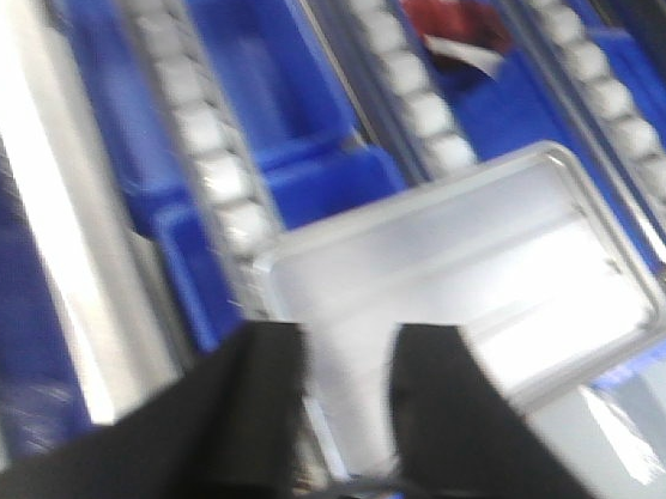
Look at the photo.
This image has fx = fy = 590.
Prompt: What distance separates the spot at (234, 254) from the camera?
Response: 35.2 cm.

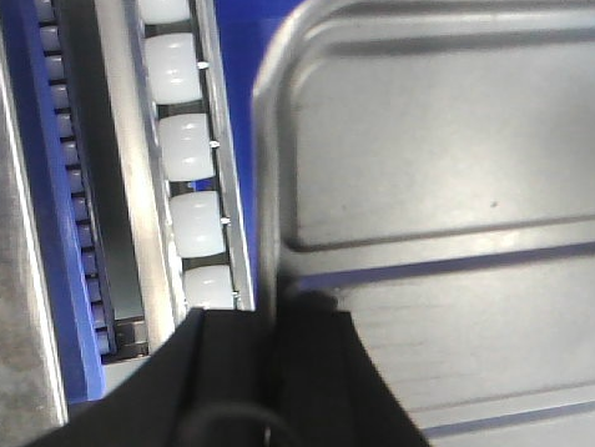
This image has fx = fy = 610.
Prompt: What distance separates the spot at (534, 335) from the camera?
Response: 14.6 cm.

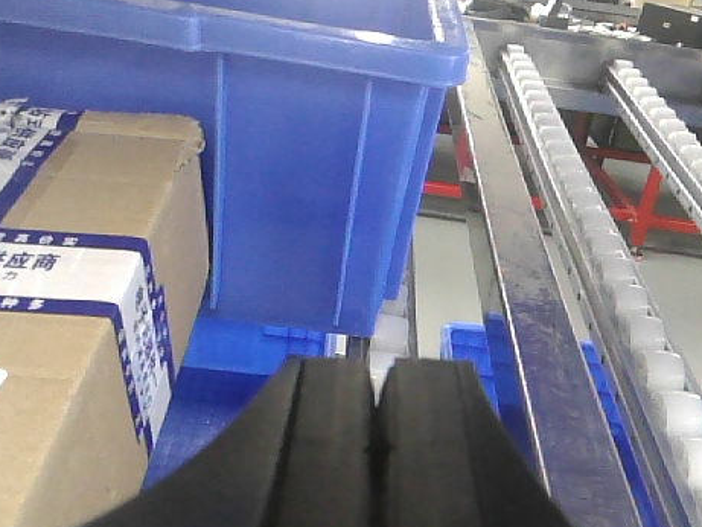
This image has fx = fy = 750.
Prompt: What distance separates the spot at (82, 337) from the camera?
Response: 24.9 cm.

